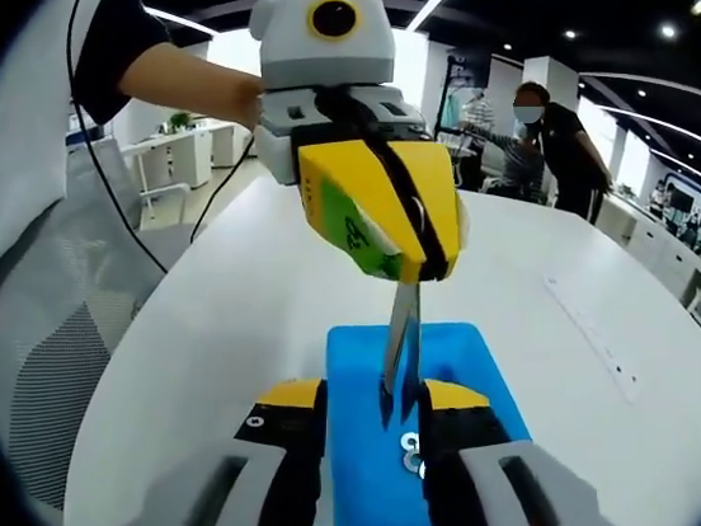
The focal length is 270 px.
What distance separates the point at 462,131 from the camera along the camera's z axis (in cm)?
166.1

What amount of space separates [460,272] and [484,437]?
331 millimetres

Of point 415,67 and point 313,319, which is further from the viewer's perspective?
point 415,67

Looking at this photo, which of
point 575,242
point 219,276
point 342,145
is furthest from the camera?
point 575,242

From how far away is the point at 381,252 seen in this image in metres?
0.061

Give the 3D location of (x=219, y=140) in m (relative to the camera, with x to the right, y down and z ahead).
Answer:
(-2.059, -1.855, 3.465)

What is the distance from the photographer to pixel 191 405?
170 millimetres

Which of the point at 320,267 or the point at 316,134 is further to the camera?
the point at 320,267

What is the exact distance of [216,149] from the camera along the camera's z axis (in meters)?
3.525

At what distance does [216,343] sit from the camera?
231 millimetres

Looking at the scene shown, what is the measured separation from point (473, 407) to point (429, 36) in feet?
16.239

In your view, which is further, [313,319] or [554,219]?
[554,219]

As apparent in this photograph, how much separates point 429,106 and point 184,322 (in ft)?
15.015

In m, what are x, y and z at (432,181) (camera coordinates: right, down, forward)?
(0.023, -0.024, 0.072)

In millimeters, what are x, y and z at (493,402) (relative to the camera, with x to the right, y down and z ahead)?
(101, 102, 156)

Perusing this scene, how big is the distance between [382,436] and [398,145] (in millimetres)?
188

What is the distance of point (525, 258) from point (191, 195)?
131.64 inches

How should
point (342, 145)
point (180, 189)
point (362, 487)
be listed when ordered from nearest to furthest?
1. point (342, 145)
2. point (362, 487)
3. point (180, 189)

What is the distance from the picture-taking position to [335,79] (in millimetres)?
125

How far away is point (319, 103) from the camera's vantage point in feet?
0.399

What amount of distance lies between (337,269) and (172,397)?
0.251 meters

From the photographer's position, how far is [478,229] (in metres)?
0.513

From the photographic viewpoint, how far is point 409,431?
171 millimetres
